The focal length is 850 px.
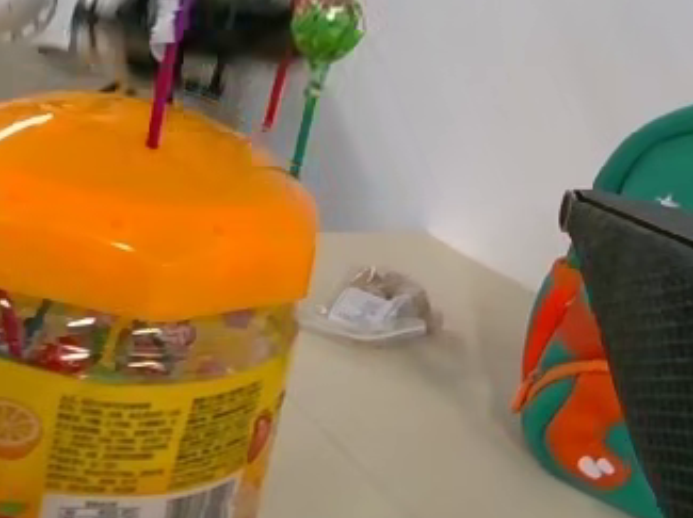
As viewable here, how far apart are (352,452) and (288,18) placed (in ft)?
1.023

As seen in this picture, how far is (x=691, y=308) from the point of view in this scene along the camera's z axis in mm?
82

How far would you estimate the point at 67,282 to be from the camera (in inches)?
8.78

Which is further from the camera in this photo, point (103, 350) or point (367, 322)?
point (367, 322)

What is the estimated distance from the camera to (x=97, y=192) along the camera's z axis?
8.98 inches

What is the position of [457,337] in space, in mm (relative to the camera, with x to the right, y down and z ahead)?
(94, 67, 759)

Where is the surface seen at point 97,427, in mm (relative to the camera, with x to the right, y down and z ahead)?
(-71, 48, 237)

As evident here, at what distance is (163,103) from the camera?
0.813ft

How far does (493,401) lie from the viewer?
0.664m

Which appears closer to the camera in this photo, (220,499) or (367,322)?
(220,499)

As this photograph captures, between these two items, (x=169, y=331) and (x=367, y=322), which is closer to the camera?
(x=169, y=331)

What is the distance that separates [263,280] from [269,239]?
0.040 feet

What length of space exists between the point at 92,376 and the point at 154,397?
1.9 centimetres

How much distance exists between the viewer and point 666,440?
87mm

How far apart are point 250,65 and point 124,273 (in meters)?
0.132

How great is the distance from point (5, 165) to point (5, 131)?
20 mm

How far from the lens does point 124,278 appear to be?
225 millimetres

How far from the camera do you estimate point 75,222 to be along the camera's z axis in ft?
0.729

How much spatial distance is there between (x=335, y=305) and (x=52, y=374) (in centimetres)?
45.6

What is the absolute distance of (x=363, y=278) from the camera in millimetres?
716

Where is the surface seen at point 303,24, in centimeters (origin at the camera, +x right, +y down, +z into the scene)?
(-1.6, -8.6, 30.1)
